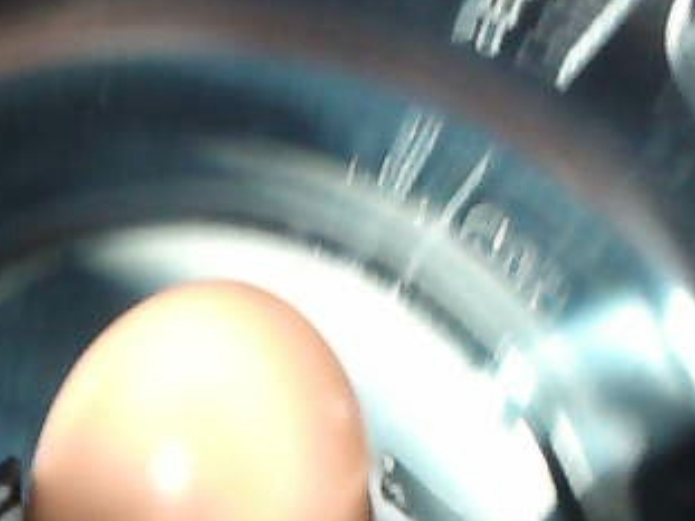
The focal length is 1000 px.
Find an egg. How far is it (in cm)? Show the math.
Location: (197, 504)
Opposite edges: (27, 510), (367, 510)
Apparent size = 367 − 27 = 340 px
Real size ≈ 4.0 cm
Distance = focal length × real size / apparent size = 1000 × 4.0 / 340 = 11.8 cm
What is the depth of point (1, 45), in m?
0.171
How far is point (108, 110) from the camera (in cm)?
18.5
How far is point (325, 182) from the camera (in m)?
0.195
